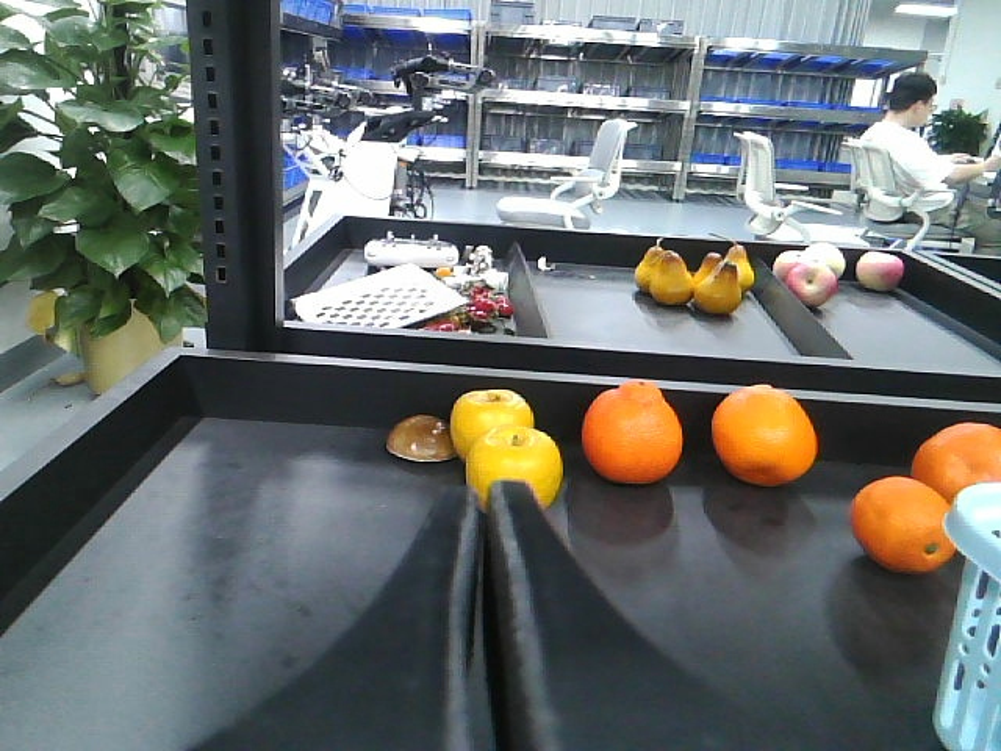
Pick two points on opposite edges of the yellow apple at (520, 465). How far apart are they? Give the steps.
Actual span ≈ 8.1 cm
Edges: (466, 465), (562, 465)
Span in the image = 562 − 466 = 96 px
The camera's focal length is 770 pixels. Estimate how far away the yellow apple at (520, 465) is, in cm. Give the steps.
Depth = focal length × actual span / span in the image = 770 × 8.1 / 96 = 65.0 cm
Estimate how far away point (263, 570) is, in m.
0.573
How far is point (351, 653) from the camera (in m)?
0.072
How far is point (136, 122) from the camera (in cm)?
197.8
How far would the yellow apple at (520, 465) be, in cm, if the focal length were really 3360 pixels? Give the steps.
Depth = focal length × actual span / span in the image = 3360 × 8.1 / 96 = 283.5 cm
